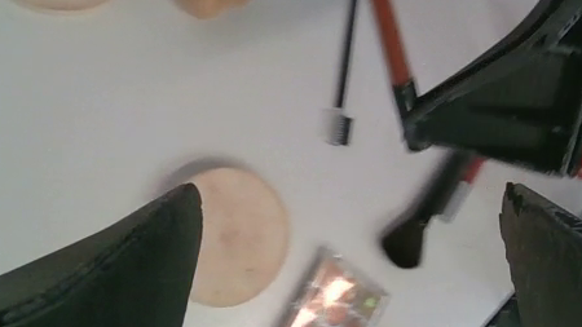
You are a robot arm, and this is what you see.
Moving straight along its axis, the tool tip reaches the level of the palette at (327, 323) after 6.5 cm.
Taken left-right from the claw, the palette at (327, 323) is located 1.9 cm left.
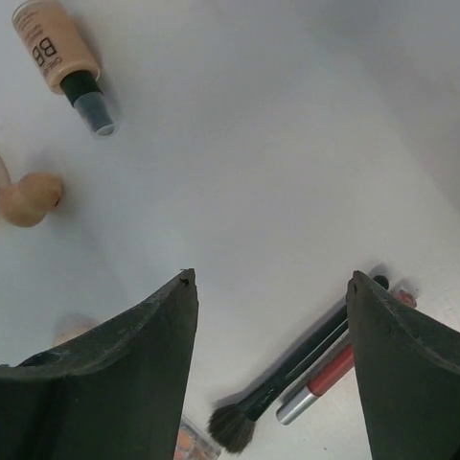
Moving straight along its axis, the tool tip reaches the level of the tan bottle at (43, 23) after 19.3 cm.
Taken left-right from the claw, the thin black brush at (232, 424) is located 3.1 cm left.
